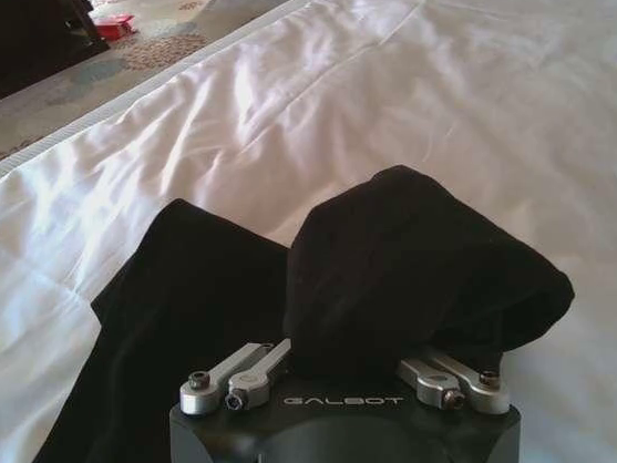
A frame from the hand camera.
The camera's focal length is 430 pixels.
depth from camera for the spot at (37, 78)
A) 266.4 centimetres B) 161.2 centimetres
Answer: A) 266.4 centimetres
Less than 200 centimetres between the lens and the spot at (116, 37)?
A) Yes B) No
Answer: B) No
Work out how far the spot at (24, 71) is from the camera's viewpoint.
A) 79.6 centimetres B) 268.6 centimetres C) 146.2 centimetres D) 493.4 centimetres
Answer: B) 268.6 centimetres
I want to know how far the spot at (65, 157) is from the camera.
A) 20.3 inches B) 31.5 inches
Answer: A) 20.3 inches
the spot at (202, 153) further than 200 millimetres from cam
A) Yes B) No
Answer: A) Yes
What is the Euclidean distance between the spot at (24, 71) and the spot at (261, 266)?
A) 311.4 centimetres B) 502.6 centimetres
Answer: A) 311.4 centimetres
